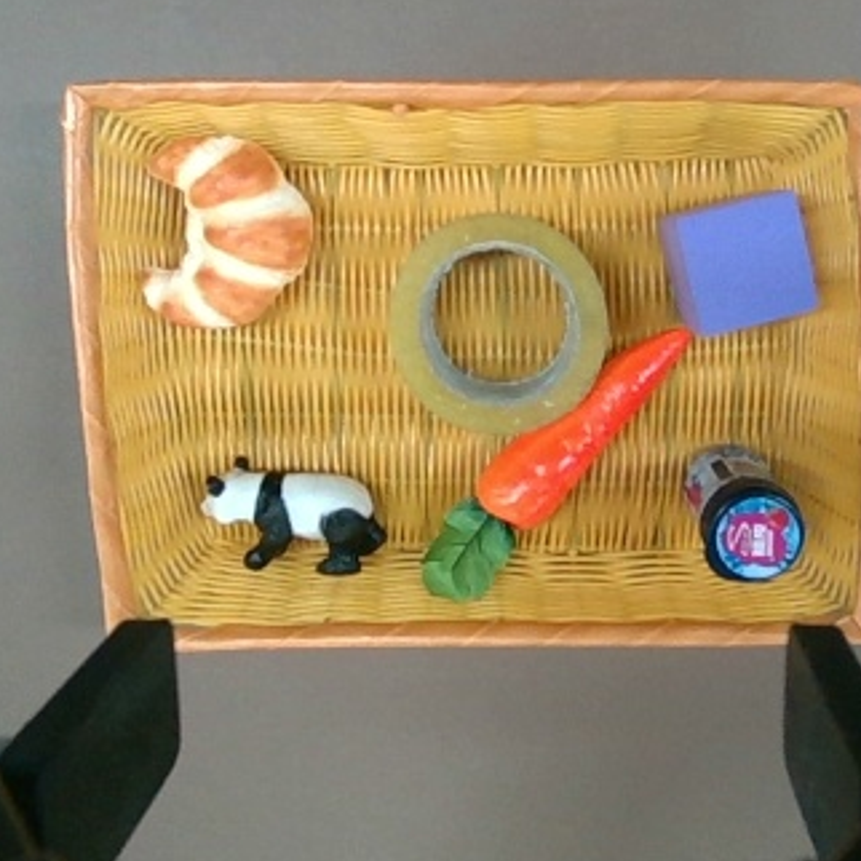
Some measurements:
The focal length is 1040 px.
Q1. If both were moved onto an empty tray, which would take up more of its surface, the tape or the basket @ (303, 391)?
A1. the basket

Q2. Which would need a smaller patch of clear table to be put down, the tape or the basket @ (303, 391)?
A2. the tape

